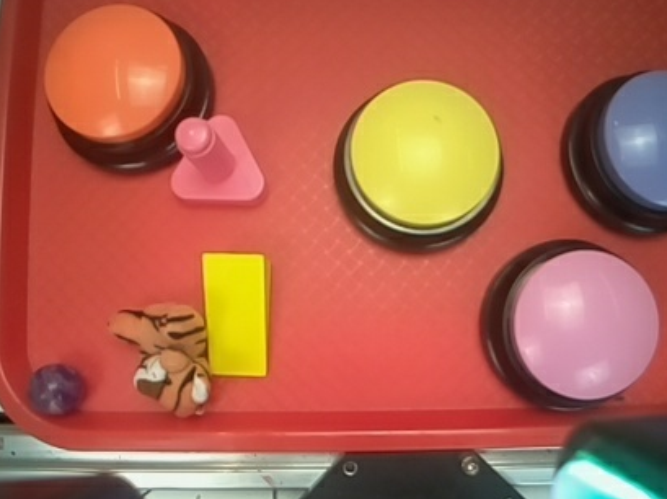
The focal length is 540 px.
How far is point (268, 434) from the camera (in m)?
0.261
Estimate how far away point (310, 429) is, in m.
0.264
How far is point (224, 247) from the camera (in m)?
0.281
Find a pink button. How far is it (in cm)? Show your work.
Location: (583, 312)
Edge pixels: (585, 250), (585, 400)
Span in the image = 400 - 250 = 150 px
Physical span ≈ 7.0 cm
Depth = focal length · physical span / span in the image = 540 · 7.0 / 150 = 25.2 cm
